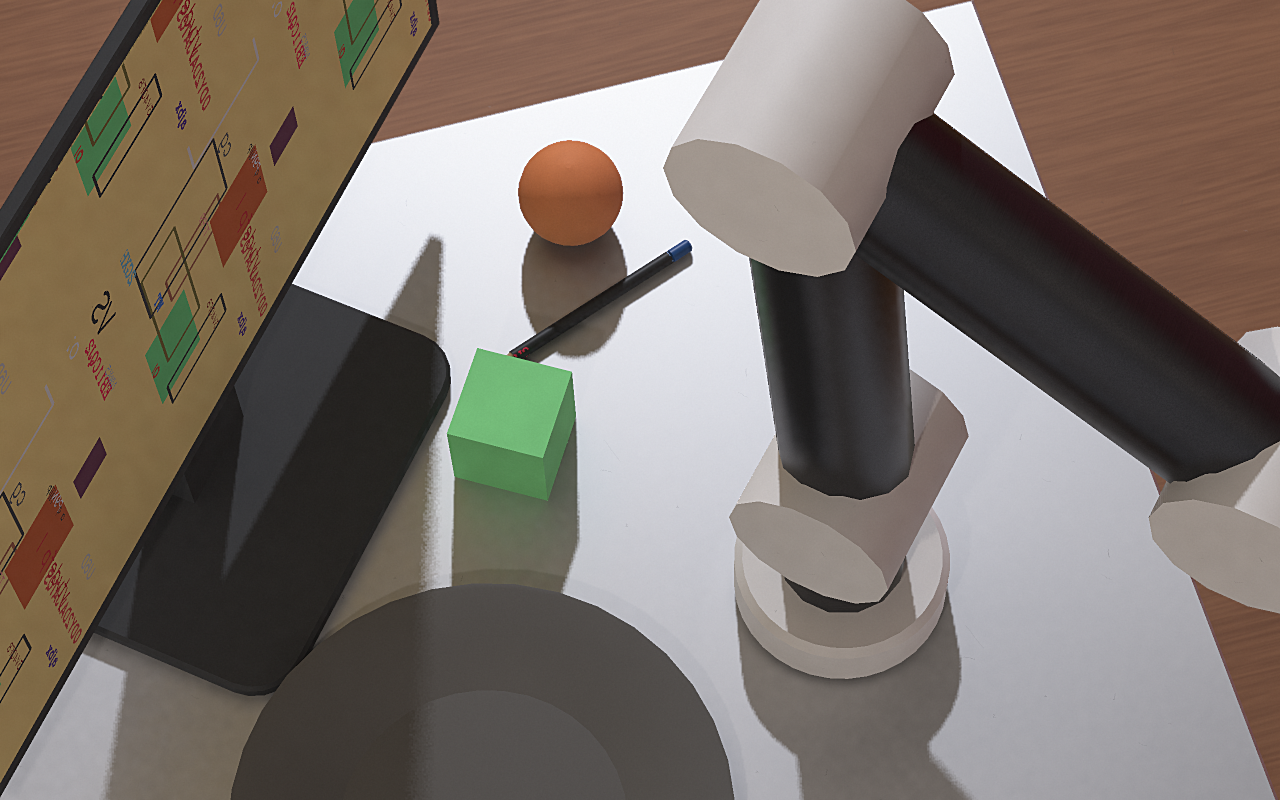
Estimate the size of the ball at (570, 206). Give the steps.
True size ≈ 5.6 cm
Edges: (570, 140), (570, 245)
Apparent size = 245 - 140 = 105 px
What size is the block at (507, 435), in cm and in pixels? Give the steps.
True size ≈ 6.9 cm
Edges: (495, 486), (527, 360)
Apparent size = √((527 - 495)² + (486 - 360)²) = 130 px
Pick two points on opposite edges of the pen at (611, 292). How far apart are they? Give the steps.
True size ≈ 11.6 cm
Edges: (513, 356), (690, 243)
Apparent size = √((690 - 513)² + (356 - 243)²) = 210 px
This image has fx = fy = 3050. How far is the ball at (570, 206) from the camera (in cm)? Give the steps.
Distance from the camera = focal length × true size / apparent size = 3050 × 5.6 / 105 = 162.7 cm
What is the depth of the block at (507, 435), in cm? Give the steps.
Distance from the camera = focal length × true size / apparent size = 3050 × 6.9 / 130 = 161.9 cm
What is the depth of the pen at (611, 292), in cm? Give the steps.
Distance from the camera = focal length × true size / apparent size = 3050 × 11.6 / 210 = 168.5 cm
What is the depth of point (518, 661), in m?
1.542
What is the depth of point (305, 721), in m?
1.525
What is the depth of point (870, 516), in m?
1.407
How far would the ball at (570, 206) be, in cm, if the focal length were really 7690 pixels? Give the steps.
Distance from the camera = focal length × true size / apparent size = 7690 × 5.6 / 105 = 410.1 cm
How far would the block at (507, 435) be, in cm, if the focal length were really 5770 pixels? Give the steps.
Distance from the camera = focal length × true size / apparent size = 5770 × 6.9 / 130 = 306.3 cm
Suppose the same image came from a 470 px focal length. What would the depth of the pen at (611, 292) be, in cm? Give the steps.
Distance from the camera = focal length × true size / apparent size = 470 × 11.6 / 210 = 26.0 cm
